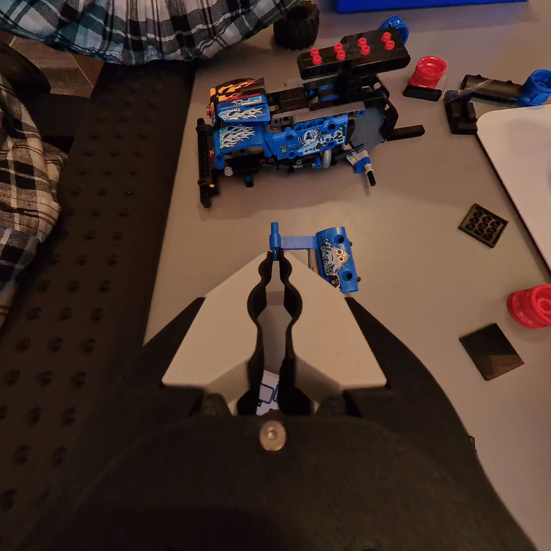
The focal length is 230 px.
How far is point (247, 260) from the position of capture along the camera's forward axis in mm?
204

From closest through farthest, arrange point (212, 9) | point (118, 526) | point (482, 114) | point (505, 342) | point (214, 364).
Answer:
point (118, 526) < point (214, 364) < point (505, 342) < point (212, 9) < point (482, 114)

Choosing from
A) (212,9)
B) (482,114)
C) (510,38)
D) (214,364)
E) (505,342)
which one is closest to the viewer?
(214,364)

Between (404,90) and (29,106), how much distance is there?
57.0 cm

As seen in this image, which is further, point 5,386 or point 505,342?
point 505,342

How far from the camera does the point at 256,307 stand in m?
0.102

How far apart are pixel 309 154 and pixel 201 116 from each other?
0.493ft

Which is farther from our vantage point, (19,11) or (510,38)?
(510,38)

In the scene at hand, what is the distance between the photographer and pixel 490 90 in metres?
0.251

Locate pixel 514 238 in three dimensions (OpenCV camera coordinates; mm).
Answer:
(213, -33, 205)

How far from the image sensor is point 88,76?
0.622 m

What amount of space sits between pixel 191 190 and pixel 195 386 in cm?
20.9

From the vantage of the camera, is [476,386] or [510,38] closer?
[476,386]

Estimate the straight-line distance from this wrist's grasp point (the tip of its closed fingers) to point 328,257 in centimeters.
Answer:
5.8

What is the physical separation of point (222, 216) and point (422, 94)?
0.857 ft

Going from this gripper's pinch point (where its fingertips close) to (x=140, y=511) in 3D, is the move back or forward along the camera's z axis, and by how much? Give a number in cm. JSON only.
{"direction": "back", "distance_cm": 11.3}

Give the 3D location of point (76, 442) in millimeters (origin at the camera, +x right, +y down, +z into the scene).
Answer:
(-124, 104, 144)

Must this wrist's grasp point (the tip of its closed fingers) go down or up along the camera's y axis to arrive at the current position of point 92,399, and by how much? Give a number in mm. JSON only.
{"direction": "down", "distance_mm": 97}

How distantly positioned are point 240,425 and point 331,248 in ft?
0.526

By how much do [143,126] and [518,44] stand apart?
1.508ft

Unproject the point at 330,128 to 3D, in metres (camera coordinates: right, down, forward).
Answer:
(0.042, -0.112, 0.176)

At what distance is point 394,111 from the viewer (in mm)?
188

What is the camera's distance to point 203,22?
218mm

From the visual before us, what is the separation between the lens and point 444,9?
31.4cm

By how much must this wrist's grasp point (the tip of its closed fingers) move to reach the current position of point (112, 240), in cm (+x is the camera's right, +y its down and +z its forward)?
(-13.4, -1.4, 3.7)

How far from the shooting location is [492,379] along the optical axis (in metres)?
0.169

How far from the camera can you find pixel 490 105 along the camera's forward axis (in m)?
0.257
